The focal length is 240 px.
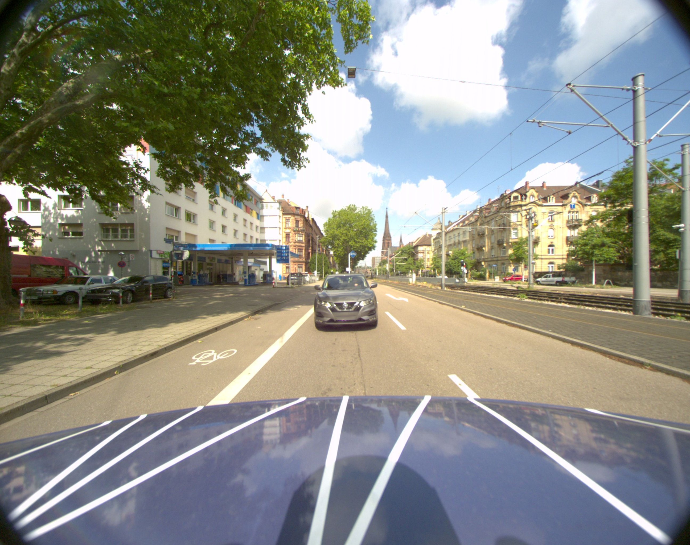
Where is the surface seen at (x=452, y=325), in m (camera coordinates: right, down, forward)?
(3.23, 1.52, 7.35)

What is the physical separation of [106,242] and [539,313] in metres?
34.4

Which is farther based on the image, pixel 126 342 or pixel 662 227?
pixel 662 227

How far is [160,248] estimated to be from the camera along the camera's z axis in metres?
25.3

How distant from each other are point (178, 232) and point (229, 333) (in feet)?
89.8

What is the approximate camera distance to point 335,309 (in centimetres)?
619

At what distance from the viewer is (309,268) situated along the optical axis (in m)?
66.9

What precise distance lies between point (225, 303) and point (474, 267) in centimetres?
6784

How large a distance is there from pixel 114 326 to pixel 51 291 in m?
7.12

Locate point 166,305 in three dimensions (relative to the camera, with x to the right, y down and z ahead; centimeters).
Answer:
(-891, 151, 1201)

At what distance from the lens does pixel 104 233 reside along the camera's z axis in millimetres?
24372

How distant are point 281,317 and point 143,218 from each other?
23621 millimetres

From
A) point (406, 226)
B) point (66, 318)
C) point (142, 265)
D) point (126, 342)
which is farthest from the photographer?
point (142, 265)

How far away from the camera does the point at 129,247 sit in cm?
2391

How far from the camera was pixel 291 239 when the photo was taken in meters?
56.7

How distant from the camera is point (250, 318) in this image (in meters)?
9.68

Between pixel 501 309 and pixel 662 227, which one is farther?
pixel 662 227

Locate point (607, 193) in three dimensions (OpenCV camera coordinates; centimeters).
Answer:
(2867, -894, 2660)

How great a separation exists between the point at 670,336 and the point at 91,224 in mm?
38062

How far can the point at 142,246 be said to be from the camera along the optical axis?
24.1 meters

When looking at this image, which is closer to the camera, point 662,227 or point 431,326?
point 431,326

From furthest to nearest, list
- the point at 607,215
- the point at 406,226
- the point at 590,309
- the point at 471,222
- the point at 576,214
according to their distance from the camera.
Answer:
the point at 471,222 > the point at 576,214 > the point at 607,215 > the point at 406,226 > the point at 590,309

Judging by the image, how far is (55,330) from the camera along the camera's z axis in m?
6.77
